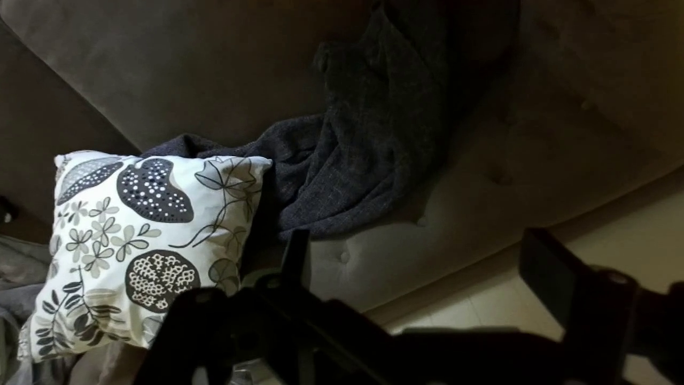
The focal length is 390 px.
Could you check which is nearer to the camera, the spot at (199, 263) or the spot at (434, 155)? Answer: spot at (199, 263)
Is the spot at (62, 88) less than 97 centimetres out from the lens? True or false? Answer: true
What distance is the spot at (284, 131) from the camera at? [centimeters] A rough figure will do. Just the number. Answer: 76
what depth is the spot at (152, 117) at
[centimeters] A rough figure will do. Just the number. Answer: 76
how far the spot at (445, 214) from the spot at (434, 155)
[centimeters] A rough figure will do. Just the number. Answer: 11
